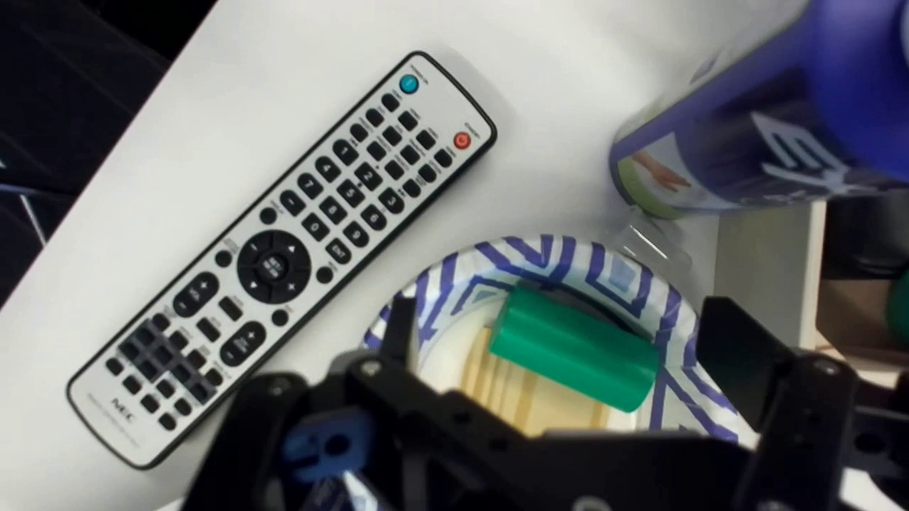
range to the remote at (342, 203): 21.2 centimeters
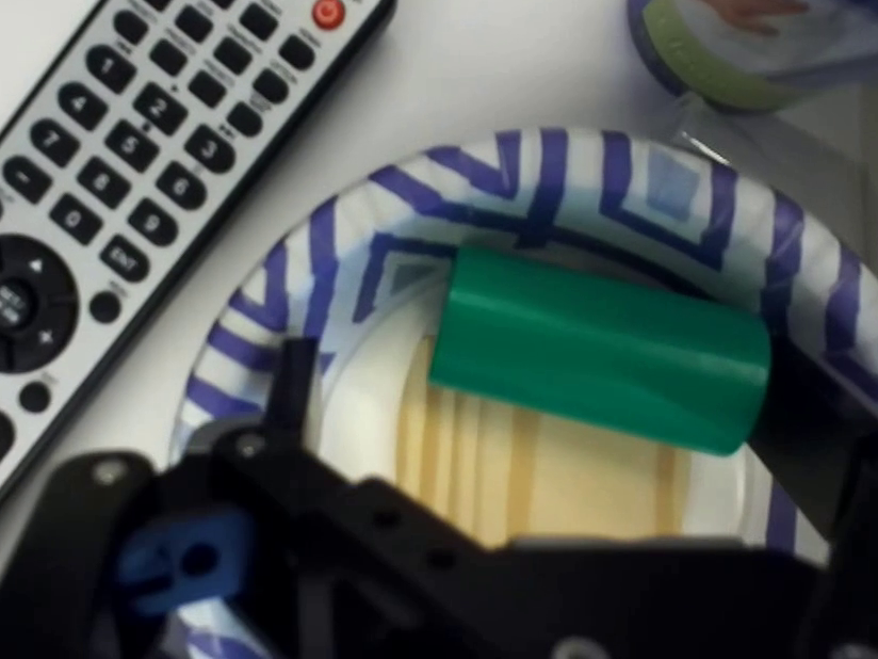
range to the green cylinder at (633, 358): 14.8 centimeters
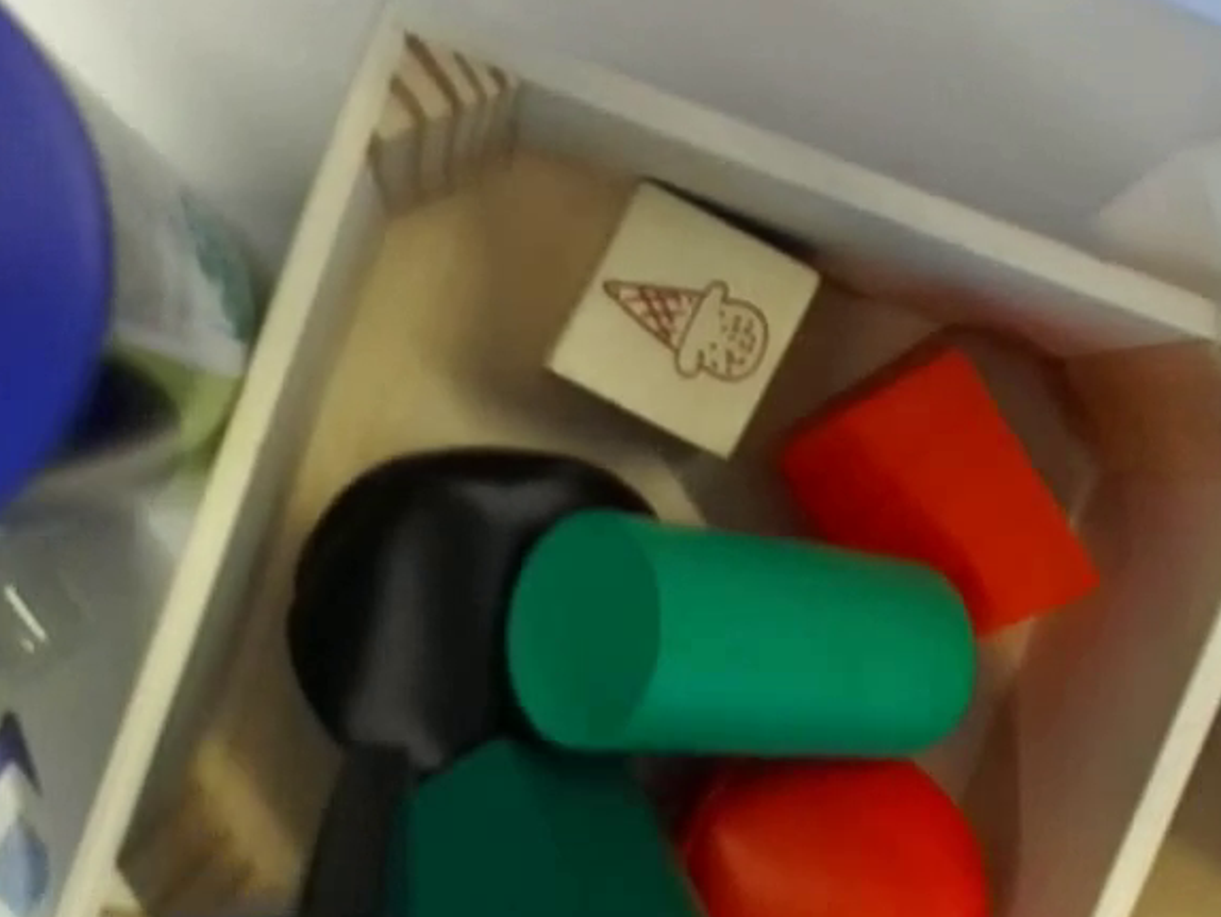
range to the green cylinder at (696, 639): 19.8 centimeters
